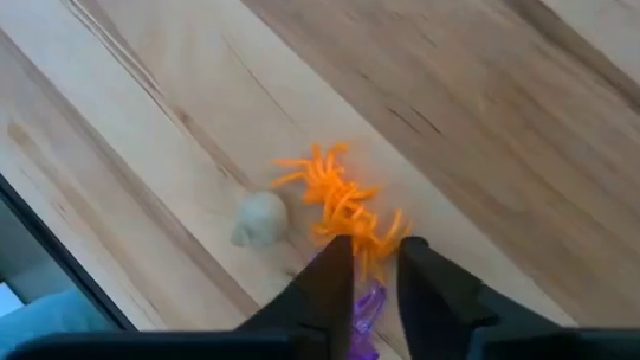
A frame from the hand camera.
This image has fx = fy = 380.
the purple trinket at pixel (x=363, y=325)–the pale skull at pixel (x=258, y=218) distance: 4.7 cm.
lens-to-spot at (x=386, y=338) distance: 11.9 cm.
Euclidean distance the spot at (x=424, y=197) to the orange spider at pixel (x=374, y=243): 2.0 cm.
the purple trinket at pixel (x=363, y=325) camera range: 11.9 cm.
